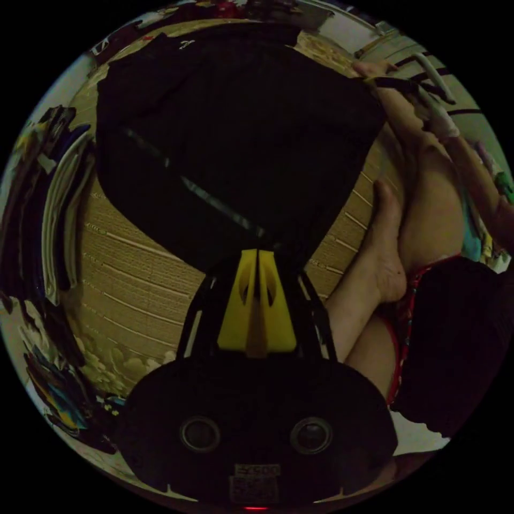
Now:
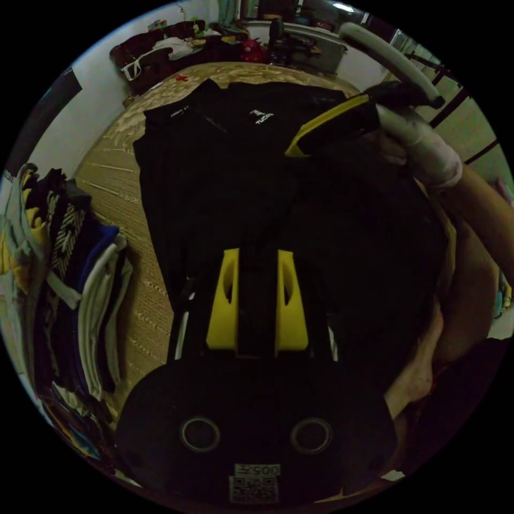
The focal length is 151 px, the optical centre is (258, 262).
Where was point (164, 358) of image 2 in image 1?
[111, 221]
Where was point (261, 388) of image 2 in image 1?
on the gripper
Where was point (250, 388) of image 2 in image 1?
on the gripper
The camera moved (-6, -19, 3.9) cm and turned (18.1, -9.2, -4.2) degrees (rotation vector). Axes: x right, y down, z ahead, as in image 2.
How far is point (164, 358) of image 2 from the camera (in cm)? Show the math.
Same point in image 1: (111, 221)
Lens distortion: too large to triangulate
Depth ≈ 19.9 cm
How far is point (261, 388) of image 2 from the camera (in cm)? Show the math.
Same point in image 1: it moves with the camera, so can't triangulate
Depth ≈ 4.3 cm
